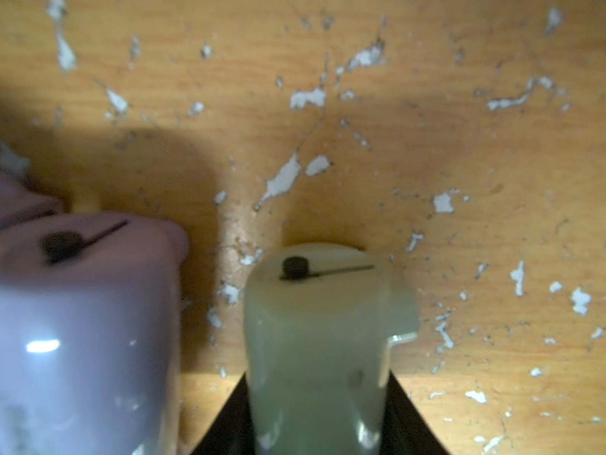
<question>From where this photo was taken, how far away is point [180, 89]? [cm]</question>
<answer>About 6.2 centimeters from the camera.</answer>
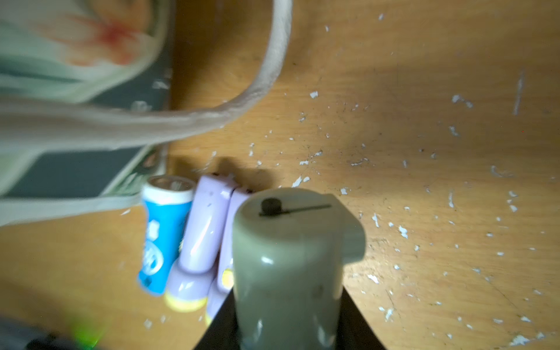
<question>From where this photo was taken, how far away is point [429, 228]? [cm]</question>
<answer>About 17.2 centimeters from the camera.</answer>
